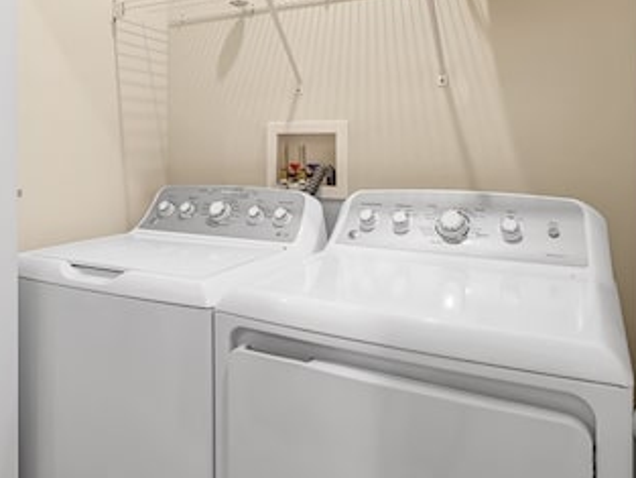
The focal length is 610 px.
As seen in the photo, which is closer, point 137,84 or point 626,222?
point 626,222

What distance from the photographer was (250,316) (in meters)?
1.19

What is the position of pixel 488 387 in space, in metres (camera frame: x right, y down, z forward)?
(0.26, 0.23, 1.04)

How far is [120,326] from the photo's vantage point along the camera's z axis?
132 cm

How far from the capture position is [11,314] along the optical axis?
1.39 metres

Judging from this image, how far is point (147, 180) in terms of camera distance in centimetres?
221

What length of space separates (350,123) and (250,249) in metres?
0.58

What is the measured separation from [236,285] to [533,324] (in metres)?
0.57

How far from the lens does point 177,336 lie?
1261mm

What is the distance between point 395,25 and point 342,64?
0.68ft

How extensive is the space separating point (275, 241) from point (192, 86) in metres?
0.84

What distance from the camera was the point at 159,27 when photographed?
86.2 inches

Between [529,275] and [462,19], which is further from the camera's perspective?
[462,19]

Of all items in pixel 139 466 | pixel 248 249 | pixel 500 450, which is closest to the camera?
pixel 500 450

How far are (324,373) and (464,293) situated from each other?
32cm

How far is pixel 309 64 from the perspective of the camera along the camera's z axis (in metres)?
2.01

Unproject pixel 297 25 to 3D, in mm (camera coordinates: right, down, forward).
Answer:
(-73, -733, 2018)

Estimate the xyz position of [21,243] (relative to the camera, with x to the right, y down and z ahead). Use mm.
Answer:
(-878, 13, 1710)

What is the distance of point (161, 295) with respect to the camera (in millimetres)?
1276

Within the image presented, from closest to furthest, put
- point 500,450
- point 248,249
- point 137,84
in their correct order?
point 500,450 < point 248,249 < point 137,84

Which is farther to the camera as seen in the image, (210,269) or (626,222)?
(626,222)

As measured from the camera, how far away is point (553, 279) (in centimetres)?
138

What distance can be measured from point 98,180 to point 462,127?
1.18m
